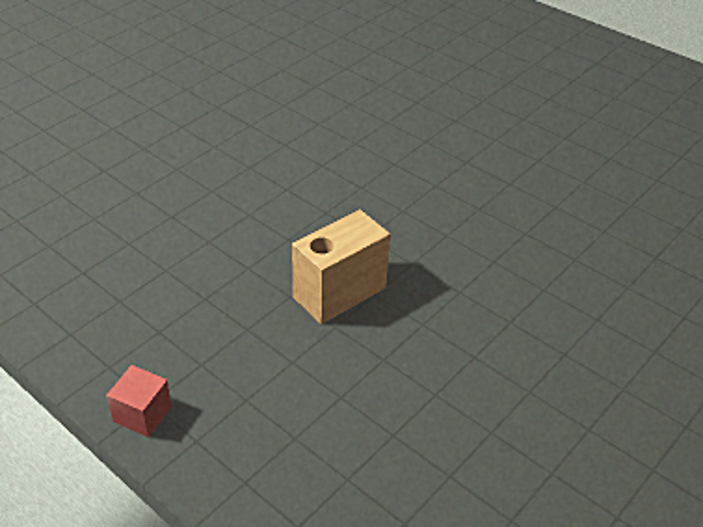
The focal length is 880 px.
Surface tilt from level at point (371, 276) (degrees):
90
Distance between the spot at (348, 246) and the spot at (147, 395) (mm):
209
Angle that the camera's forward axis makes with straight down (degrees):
46
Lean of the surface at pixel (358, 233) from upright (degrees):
90
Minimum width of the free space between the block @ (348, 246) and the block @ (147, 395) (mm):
151
